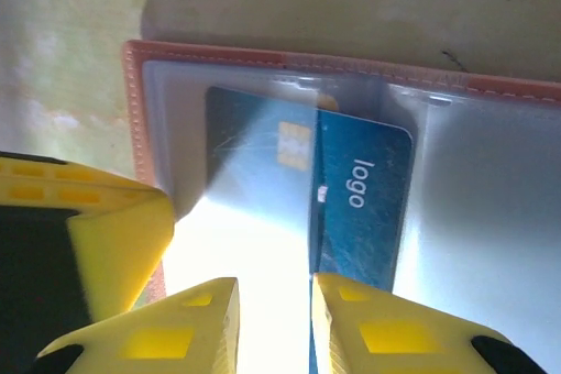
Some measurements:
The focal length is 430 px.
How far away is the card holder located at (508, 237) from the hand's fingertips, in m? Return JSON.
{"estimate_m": 0.05}
